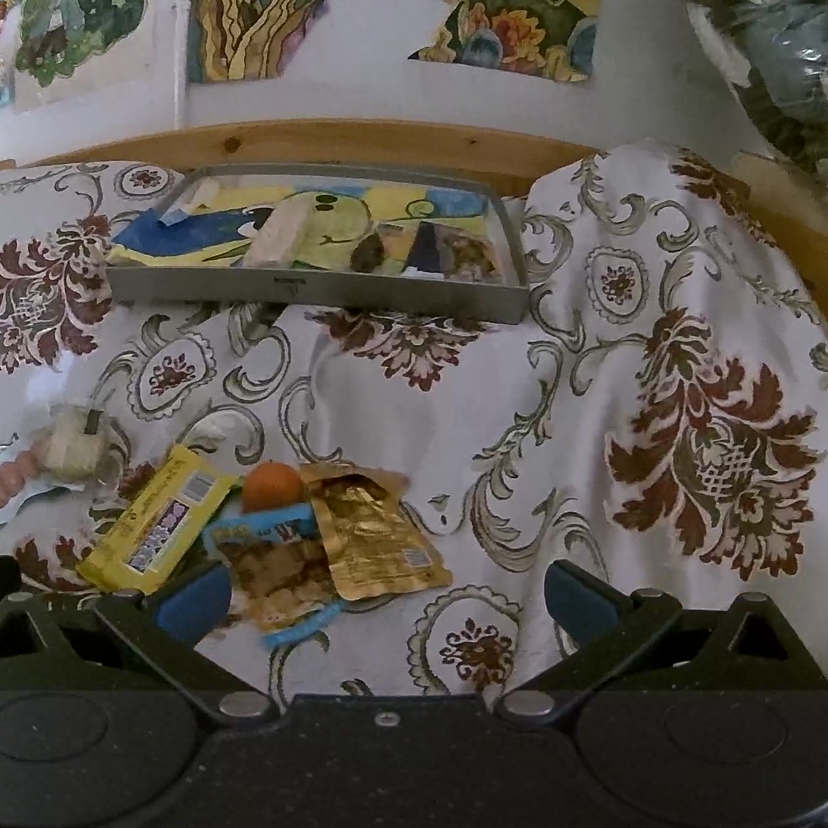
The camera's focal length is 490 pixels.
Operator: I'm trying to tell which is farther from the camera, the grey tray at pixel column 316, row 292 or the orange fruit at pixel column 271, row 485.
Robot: It would be the grey tray.
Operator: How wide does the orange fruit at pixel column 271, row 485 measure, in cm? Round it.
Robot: About 4 centimeters, judging by the image.
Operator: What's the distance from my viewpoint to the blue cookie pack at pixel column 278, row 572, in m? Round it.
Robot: Maybe 0.24 meters.
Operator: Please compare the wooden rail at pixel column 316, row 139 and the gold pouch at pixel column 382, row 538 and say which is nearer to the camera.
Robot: The gold pouch is nearer the lens.
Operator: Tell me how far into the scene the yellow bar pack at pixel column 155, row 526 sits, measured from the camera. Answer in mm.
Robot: 258 millimeters from the camera.
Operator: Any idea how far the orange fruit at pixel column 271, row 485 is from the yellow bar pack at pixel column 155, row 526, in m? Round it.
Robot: 0.07 meters
